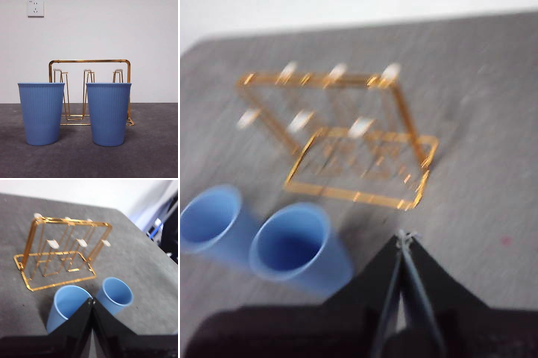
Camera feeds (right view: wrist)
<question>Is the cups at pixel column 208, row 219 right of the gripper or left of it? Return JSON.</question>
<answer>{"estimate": "left"}</answer>
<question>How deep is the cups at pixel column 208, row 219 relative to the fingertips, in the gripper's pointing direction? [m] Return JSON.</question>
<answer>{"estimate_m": 0.271}</answer>
